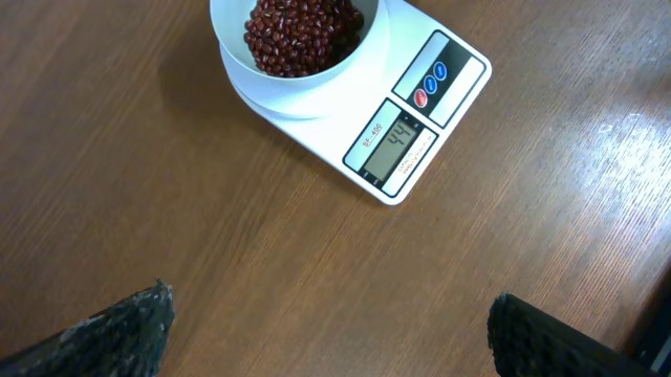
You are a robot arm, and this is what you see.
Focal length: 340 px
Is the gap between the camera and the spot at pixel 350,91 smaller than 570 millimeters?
Yes

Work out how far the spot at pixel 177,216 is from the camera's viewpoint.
Around 318 millimeters

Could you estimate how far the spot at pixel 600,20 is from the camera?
Around 303 millimeters

